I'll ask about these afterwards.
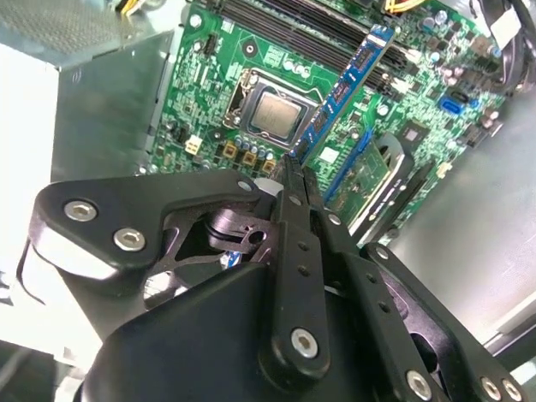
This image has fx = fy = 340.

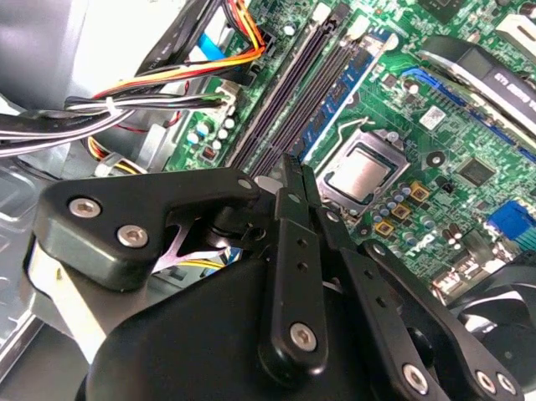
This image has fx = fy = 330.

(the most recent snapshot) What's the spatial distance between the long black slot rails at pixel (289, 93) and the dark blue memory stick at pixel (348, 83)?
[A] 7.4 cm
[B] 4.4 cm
[B]
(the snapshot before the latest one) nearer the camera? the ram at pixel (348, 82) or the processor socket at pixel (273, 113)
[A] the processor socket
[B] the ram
[B]
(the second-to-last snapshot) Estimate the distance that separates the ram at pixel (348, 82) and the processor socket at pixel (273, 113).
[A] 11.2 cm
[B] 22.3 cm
[A]
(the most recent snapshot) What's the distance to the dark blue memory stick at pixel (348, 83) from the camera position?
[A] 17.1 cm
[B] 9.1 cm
[A]
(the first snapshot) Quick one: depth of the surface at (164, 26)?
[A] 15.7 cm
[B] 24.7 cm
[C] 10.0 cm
[B]
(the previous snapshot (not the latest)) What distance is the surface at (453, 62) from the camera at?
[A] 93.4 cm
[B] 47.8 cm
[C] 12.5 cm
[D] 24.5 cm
[D]
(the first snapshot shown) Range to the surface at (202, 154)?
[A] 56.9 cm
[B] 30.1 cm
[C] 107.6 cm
[B]
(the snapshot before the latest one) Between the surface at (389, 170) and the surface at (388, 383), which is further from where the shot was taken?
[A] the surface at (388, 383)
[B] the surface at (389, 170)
[B]
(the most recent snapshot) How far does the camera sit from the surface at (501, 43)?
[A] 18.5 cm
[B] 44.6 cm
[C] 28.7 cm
[A]
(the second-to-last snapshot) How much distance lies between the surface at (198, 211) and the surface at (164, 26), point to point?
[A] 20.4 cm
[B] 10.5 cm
[A]
